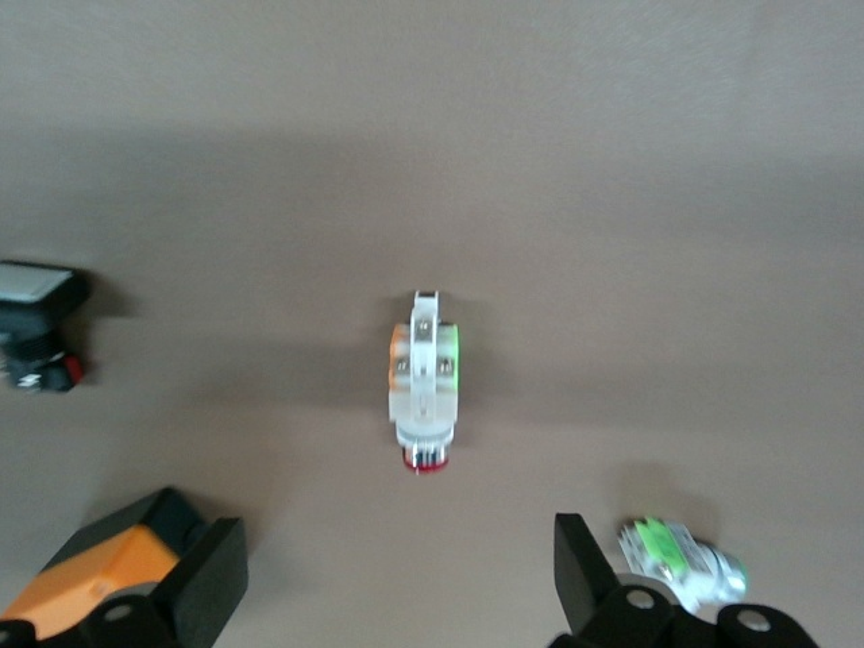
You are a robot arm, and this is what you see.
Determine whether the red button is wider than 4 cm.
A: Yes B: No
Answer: B: No
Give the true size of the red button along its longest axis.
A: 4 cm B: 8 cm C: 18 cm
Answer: B: 8 cm
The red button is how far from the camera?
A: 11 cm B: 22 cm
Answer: B: 22 cm
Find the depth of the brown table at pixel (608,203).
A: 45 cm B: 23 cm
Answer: B: 23 cm
